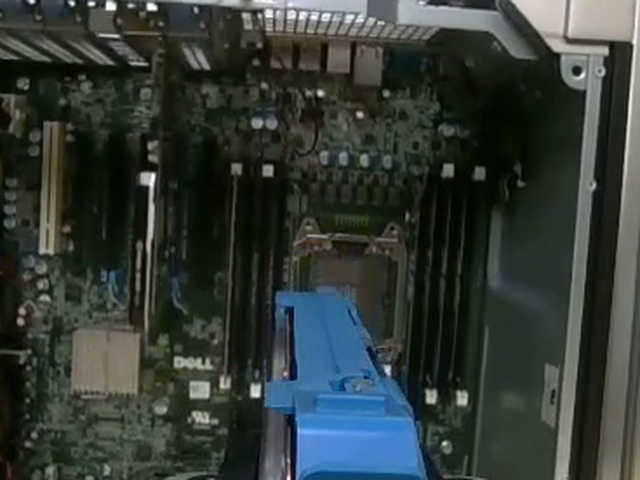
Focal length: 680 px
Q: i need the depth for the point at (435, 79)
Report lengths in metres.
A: 0.452 m
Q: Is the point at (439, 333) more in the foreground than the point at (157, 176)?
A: no
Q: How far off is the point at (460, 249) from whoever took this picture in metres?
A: 0.461 m
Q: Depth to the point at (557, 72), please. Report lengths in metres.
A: 0.314 m
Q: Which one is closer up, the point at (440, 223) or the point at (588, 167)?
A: the point at (588, 167)
